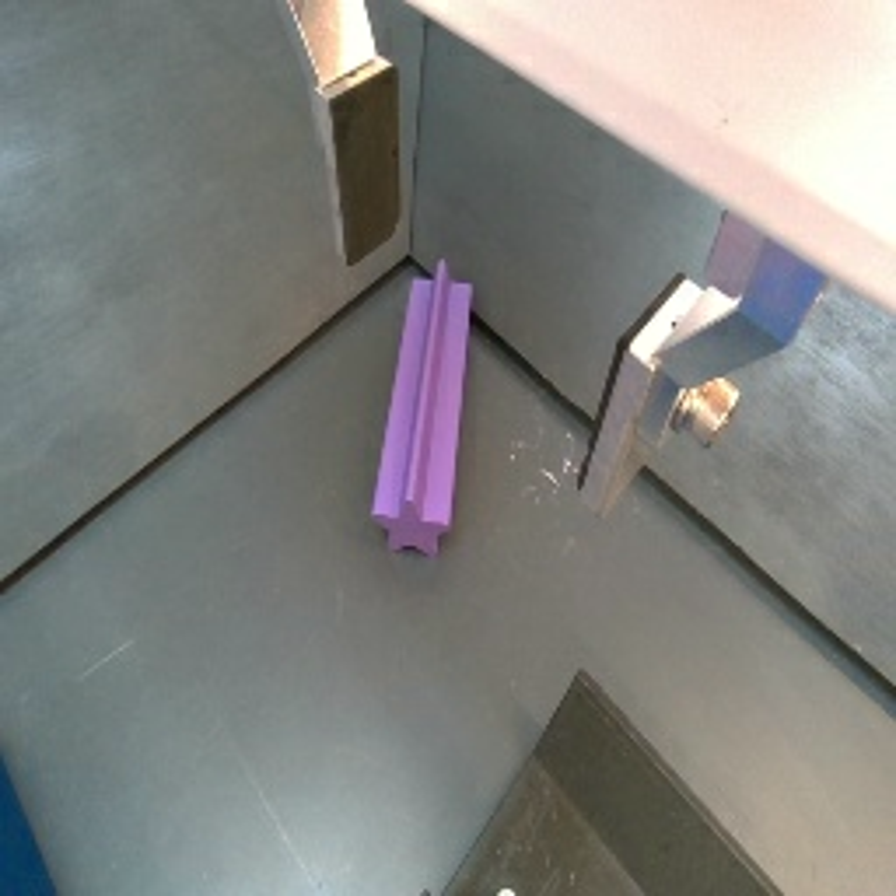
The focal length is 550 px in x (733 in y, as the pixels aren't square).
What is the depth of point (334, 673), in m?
0.286
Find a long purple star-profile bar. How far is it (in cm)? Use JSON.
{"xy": [414, 488], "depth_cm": 29.2}
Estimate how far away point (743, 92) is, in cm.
6.4
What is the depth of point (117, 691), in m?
0.280
